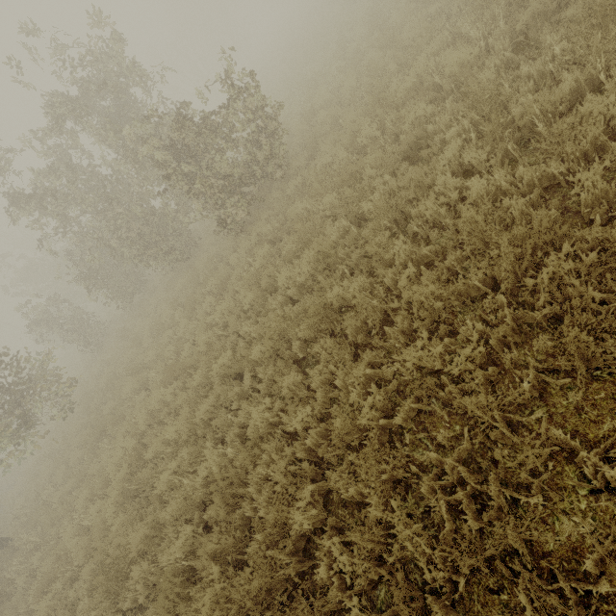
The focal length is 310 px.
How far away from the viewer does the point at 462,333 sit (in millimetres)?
3600

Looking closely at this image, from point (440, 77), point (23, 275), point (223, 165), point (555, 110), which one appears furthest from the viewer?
point (23, 275)

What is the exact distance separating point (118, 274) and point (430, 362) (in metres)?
16.3

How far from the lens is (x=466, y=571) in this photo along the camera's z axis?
94.4 inches

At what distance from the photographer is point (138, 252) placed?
1294 centimetres

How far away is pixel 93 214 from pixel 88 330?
27.3 feet

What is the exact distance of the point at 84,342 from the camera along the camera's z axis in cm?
1741

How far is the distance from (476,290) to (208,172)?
8225 mm

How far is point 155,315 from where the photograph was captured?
13.0m

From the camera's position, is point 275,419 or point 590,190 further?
point 275,419

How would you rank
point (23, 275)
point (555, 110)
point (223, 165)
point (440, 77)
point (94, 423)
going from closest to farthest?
point (555, 110) → point (440, 77) → point (223, 165) → point (94, 423) → point (23, 275)

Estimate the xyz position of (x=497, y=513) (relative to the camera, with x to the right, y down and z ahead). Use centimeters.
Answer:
(156, 170, 255)

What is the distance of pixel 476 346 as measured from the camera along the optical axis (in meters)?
3.19

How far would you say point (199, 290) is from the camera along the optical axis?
1009 centimetres

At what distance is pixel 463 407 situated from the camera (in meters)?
3.13

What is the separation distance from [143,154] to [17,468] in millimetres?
19759

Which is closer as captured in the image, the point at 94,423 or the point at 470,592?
the point at 470,592

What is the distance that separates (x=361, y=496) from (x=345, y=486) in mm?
234

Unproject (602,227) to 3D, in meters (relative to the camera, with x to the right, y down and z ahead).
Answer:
(2.78, -0.76, 2.91)

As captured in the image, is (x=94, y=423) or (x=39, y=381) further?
(x=39, y=381)

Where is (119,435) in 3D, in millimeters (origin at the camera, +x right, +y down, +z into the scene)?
(-5226, 3542, 8555)

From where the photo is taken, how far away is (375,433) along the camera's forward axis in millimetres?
3604

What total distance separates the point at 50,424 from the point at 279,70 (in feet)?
83.6
